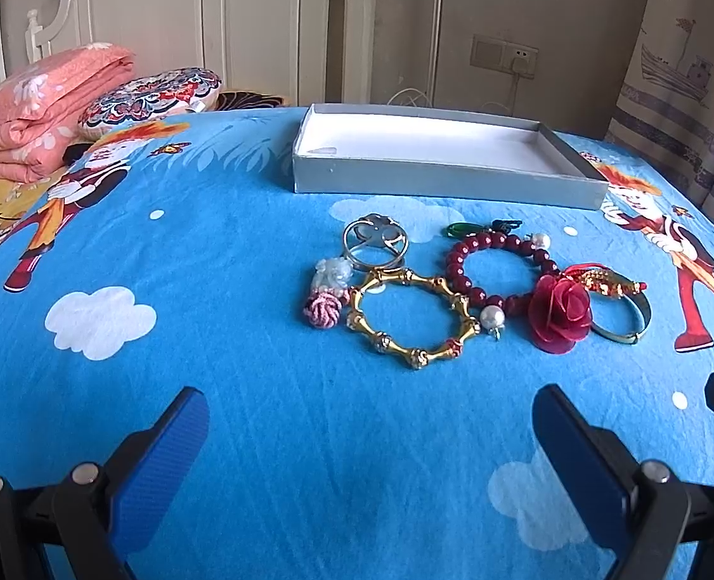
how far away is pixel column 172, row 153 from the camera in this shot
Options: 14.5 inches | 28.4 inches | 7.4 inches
14.5 inches
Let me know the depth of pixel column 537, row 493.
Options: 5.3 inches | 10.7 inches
5.3 inches
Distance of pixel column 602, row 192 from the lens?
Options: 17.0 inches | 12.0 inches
12.0 inches
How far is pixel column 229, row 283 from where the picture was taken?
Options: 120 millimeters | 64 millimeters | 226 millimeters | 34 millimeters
226 millimeters
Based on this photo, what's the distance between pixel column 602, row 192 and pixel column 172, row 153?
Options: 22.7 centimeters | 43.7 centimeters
43.7 centimeters
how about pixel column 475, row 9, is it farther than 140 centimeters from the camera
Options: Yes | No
No
